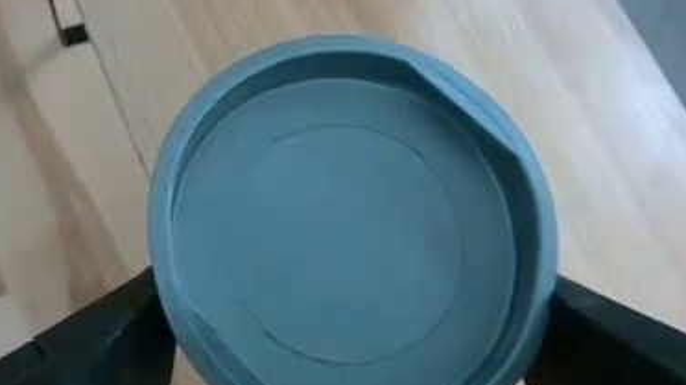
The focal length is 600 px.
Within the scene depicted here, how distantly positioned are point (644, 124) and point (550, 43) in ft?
0.150

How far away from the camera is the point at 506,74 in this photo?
218 mm

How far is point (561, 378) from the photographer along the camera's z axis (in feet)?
0.300

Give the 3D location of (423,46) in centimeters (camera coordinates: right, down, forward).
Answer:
(2.7, -5.1, 21.1)

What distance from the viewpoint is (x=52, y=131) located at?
312 millimetres

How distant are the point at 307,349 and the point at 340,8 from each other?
0.471 ft

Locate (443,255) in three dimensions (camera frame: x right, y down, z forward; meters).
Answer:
(0.016, 0.010, 0.101)

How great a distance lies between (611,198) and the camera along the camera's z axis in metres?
0.213

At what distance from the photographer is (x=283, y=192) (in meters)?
0.100

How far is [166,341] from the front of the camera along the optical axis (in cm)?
9.3

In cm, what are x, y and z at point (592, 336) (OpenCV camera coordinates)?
(3.4, 1.9, 8.3)

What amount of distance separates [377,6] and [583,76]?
82 mm

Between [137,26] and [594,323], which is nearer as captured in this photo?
[594,323]

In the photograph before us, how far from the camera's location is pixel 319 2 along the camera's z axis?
0.206 m

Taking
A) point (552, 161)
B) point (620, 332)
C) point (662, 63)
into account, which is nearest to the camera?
point (620, 332)

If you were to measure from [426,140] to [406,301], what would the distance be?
2.7 cm

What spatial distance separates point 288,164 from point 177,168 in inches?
0.73

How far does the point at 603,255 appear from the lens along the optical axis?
0.672 ft

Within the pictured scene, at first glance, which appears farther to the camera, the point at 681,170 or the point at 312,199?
the point at 681,170

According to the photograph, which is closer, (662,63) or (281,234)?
(281,234)

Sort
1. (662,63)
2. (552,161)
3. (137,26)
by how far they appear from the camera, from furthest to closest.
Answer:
(662,63) > (552,161) > (137,26)

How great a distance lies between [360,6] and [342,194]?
0.127 metres

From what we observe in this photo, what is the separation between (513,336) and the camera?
9.4 centimetres
